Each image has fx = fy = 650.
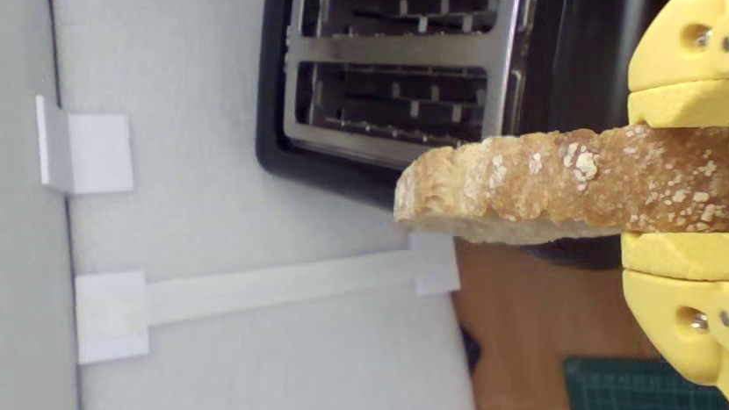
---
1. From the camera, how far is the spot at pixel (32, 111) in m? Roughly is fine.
0.52 metres, roughly.
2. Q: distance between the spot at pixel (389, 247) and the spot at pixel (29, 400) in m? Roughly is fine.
It comes to 0.45 metres.
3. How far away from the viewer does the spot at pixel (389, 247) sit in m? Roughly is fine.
Maybe 0.81 metres.
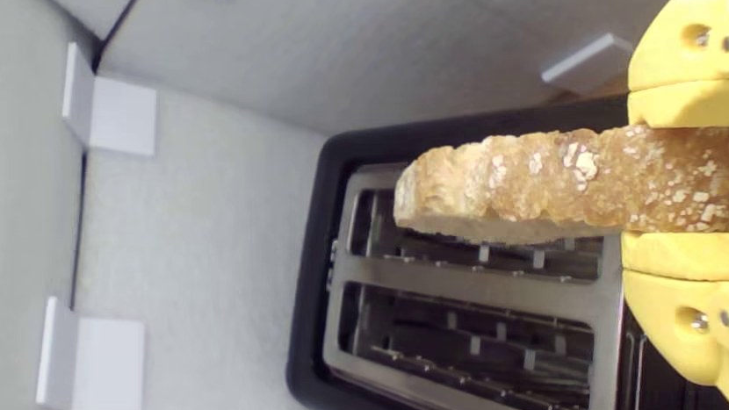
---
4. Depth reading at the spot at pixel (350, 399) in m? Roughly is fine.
Close to 0.51 metres.
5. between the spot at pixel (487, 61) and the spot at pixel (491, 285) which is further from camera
I think the spot at pixel (487, 61).
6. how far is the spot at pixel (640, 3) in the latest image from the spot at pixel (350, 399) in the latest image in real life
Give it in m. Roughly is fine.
It's about 0.42 metres.
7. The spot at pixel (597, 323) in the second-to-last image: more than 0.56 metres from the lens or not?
yes
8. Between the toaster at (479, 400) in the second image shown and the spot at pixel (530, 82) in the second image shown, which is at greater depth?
The spot at pixel (530, 82) in the second image shown, it's more distant.
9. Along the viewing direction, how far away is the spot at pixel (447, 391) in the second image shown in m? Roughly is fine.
It's roughly 0.44 metres from the lens.
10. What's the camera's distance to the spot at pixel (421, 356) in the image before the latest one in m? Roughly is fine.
I'd estimate 0.82 metres.
